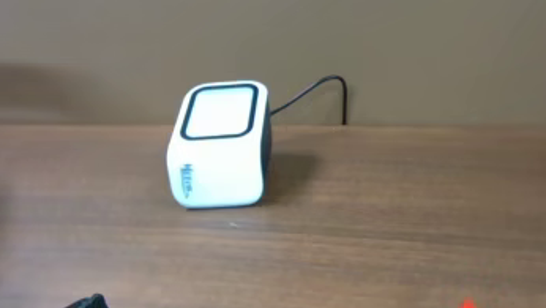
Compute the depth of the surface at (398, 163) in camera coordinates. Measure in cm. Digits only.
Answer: 53.3
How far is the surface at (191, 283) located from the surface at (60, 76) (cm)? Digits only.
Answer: 45.0
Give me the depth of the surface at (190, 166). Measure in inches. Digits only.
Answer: 19.5
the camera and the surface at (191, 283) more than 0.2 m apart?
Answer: Yes
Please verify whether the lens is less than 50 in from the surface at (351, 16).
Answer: Yes
